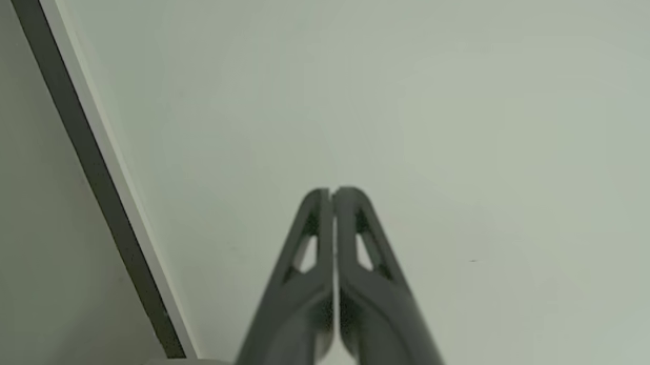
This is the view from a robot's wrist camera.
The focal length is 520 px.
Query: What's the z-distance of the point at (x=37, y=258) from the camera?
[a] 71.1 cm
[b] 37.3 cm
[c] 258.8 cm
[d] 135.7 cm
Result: [a]
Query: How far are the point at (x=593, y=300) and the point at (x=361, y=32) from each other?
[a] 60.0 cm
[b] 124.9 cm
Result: [a]
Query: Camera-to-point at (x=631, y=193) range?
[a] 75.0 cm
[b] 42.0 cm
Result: [a]
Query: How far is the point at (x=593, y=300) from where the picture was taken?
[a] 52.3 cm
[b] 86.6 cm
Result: [b]
